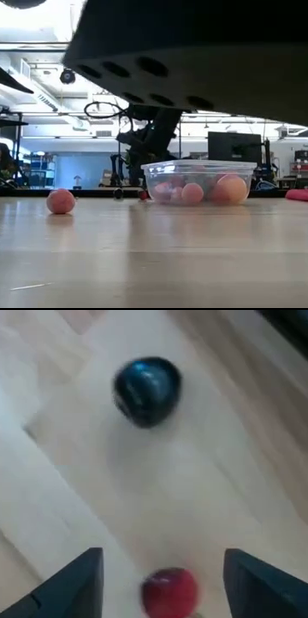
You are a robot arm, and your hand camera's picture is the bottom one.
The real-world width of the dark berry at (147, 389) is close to 0.023 m.
